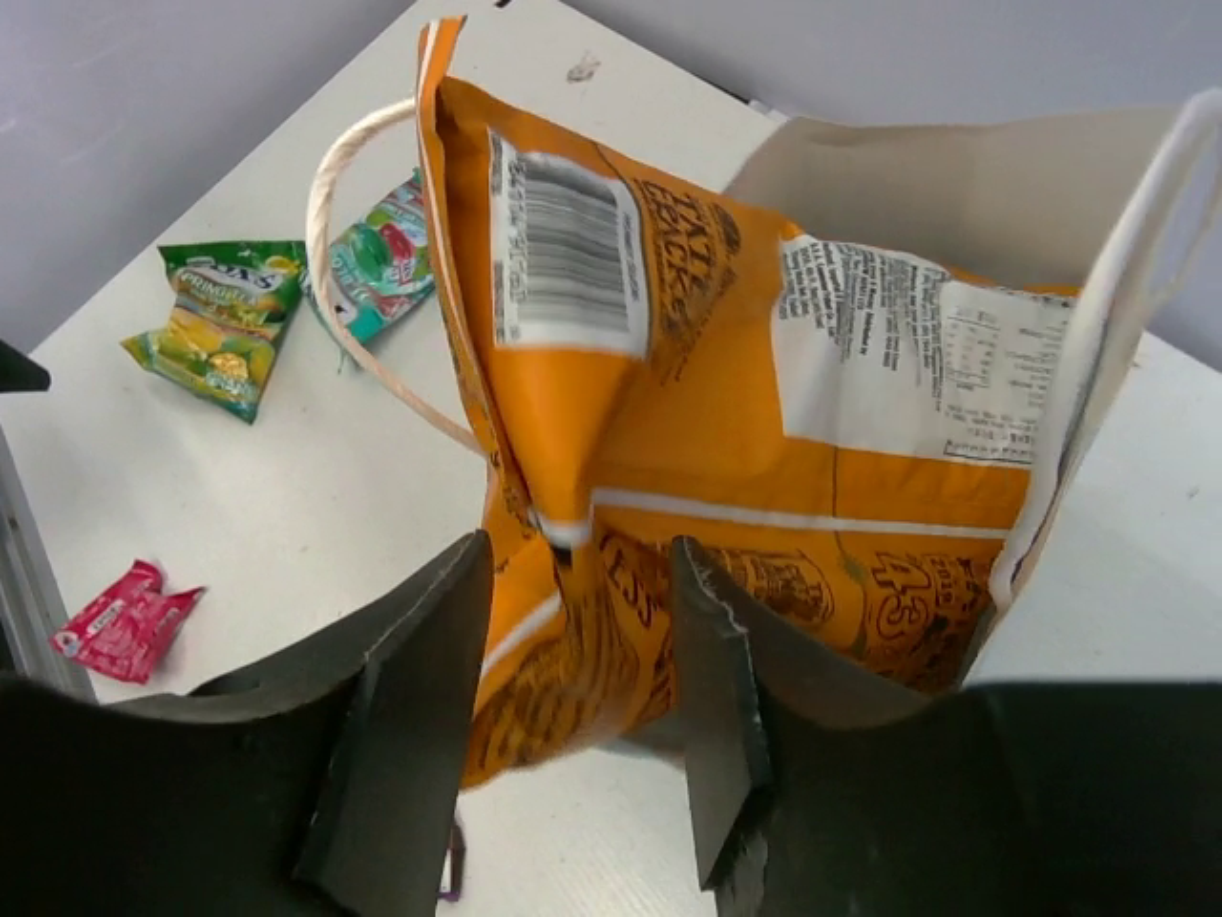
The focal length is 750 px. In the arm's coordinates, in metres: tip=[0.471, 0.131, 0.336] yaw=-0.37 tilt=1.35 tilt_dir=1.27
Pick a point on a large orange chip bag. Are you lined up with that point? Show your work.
Large orange chip bag: at (860, 476)
Where the gripper would land if lowered vertically: (584, 556)
Offset right in the image ≈ 0.058 m
Offset up in the image ≈ 0.039 m
Image right, in the arm's axes = (cos(yaw), sin(yaw)) = (cos(-0.37), sin(-0.37)) = (0.932, -0.362)
Image up, in the arm's axes = (-sin(yaw), cos(yaw)) = (0.362, 0.932)
Move = offset right × image right + offset up × image up = 0.058 × (0.932, -0.362) + 0.039 × (0.362, 0.932) = (0.068, 0.015) m
Target = tip + move = (0.471, 0.131) + (0.068, 0.015) = (0.539, 0.146) m
Distance to move = √(0.068² + 0.015²) = 0.070 m
Lined up (within 0.02 m)? 0.070 ≥ 0.02, so no
